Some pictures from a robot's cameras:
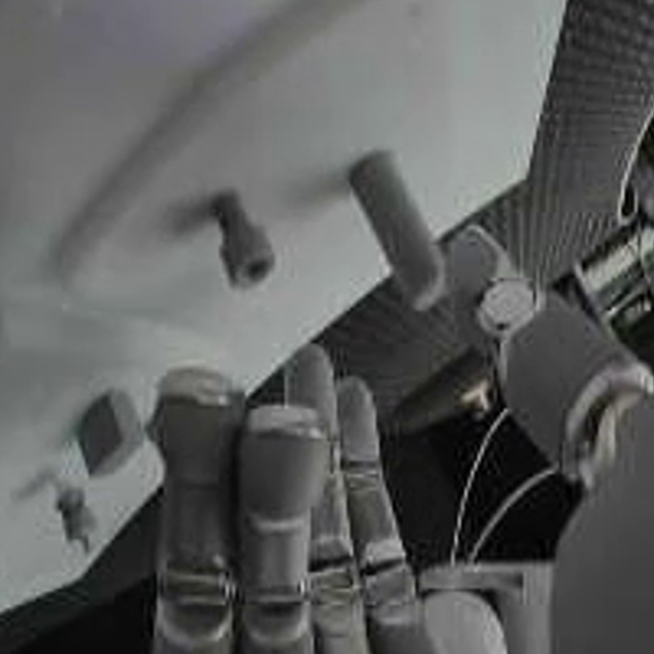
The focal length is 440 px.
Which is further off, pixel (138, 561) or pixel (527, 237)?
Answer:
pixel (138, 561)
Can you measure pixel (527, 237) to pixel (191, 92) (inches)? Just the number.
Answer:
12.1
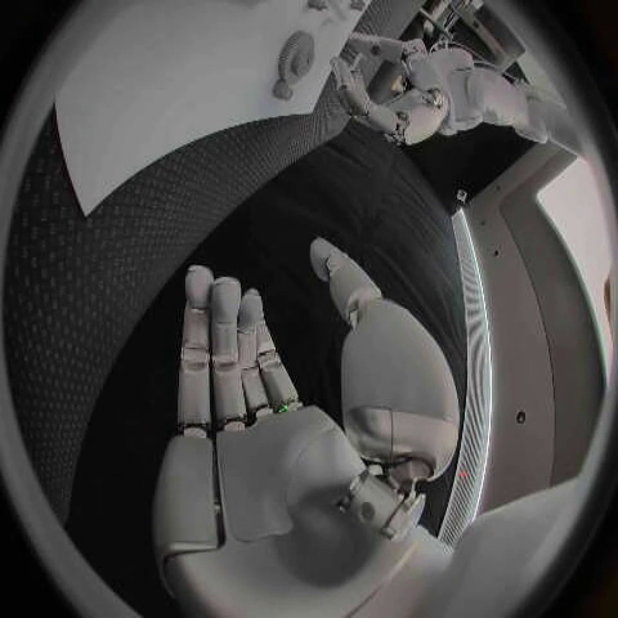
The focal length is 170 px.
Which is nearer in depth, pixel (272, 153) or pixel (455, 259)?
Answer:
pixel (272, 153)
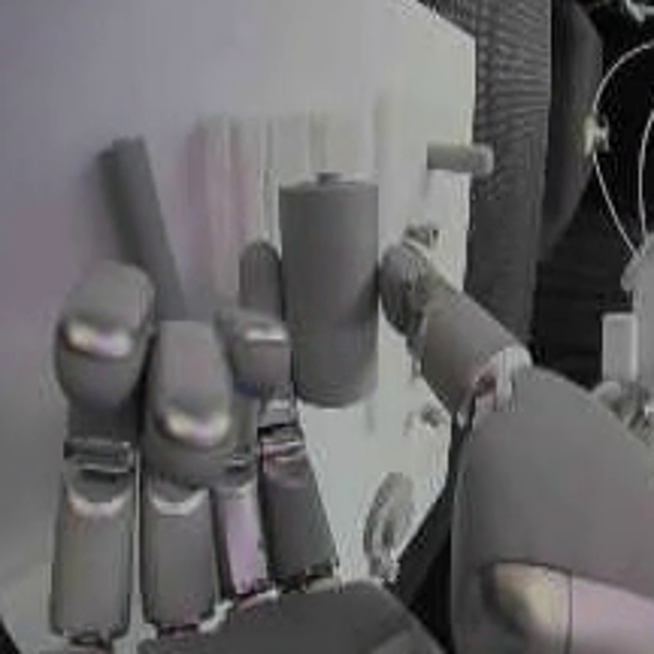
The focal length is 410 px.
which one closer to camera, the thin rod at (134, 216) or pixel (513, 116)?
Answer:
thin rod at (134, 216)
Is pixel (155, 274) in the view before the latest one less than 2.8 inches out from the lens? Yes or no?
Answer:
No
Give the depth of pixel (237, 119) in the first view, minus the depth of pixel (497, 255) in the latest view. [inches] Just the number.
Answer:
-13.8
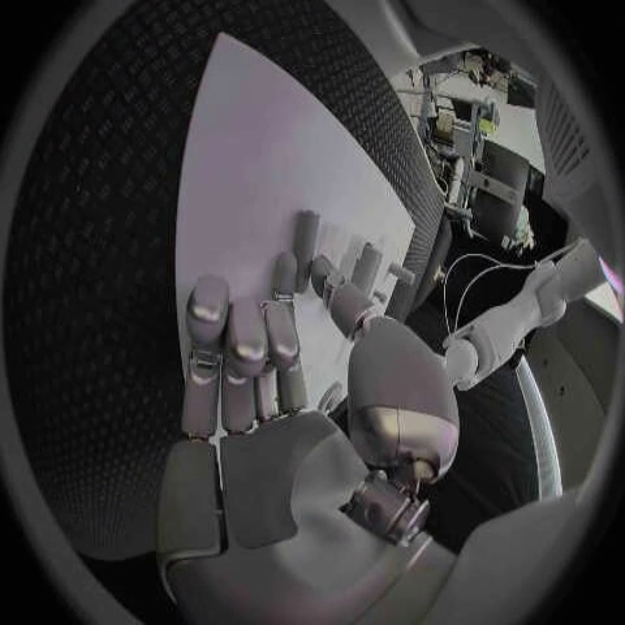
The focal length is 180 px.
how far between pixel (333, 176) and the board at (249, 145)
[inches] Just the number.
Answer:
2.9
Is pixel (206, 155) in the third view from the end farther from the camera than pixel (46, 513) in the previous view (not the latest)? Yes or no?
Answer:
Yes
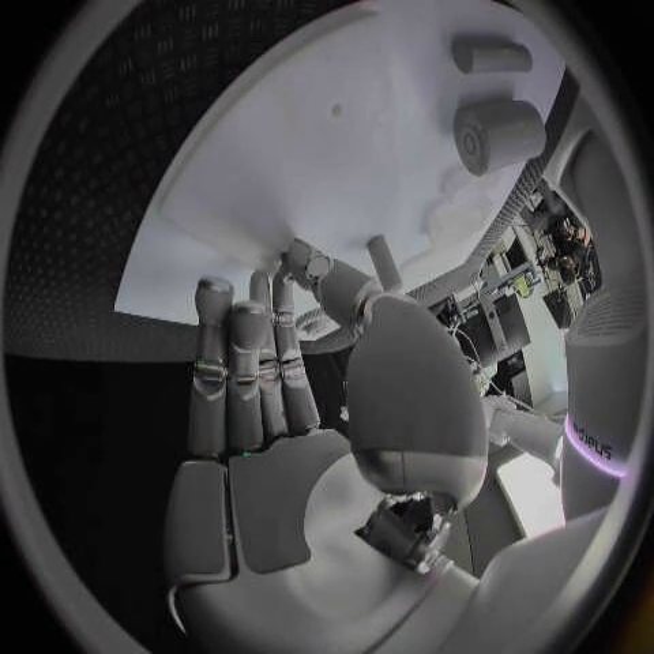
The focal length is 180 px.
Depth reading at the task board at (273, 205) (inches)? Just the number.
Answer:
3.7
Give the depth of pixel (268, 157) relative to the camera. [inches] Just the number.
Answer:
2.7
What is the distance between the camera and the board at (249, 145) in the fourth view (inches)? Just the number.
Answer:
3.0
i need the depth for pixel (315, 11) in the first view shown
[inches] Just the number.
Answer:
3.8
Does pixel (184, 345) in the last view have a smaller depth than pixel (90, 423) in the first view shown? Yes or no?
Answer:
No
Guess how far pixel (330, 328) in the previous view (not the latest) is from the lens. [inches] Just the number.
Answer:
8.7
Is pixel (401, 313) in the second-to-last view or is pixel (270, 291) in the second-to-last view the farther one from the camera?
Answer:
pixel (401, 313) in the second-to-last view
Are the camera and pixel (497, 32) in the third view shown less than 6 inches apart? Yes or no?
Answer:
No
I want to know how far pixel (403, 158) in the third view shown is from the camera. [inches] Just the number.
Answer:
9.4
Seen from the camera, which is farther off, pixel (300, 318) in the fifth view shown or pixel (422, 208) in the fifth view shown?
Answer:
pixel (300, 318) in the fifth view shown
